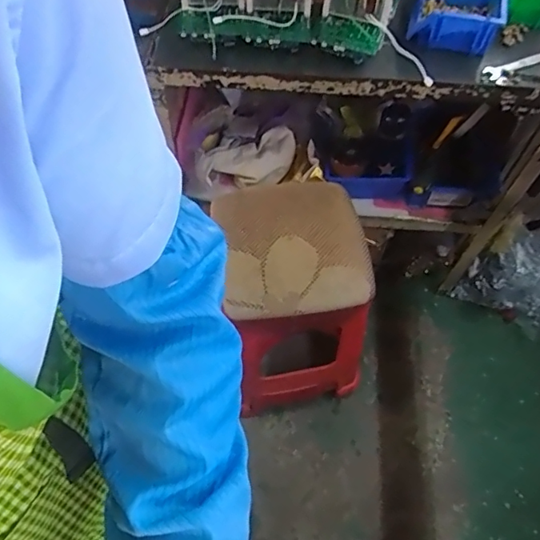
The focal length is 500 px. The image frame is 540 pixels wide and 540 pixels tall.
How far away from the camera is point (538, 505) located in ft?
3.956

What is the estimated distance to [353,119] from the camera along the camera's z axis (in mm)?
1206

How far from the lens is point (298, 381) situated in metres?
1.155

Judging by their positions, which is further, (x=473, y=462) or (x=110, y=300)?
(x=473, y=462)

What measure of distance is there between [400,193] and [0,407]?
108.2cm

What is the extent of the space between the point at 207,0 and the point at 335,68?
0.807 ft

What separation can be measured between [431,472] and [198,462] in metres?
1.081

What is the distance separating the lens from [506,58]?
90.3 cm

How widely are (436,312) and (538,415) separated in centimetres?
36.4

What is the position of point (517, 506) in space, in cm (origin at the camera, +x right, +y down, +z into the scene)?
(58.9, 56.3, 120.4)

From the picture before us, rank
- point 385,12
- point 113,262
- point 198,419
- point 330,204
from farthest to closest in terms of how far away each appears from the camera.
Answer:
point 330,204, point 385,12, point 198,419, point 113,262

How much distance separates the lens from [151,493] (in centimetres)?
31.7

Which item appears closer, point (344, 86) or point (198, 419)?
point (198, 419)

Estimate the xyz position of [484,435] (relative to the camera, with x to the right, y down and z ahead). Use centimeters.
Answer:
(54.8, 42.5, 129.5)

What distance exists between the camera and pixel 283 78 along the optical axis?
870mm

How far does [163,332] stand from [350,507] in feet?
3.440

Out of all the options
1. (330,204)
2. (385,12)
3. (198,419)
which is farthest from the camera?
(330,204)

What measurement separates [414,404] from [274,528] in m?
0.473

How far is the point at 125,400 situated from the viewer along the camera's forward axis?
12.89 inches

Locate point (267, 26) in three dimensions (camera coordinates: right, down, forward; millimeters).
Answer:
(-5, -424, 880)

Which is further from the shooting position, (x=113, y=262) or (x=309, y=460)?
(x=309, y=460)

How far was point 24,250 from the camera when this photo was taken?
200 mm

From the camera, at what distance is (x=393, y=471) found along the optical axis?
4.030 ft
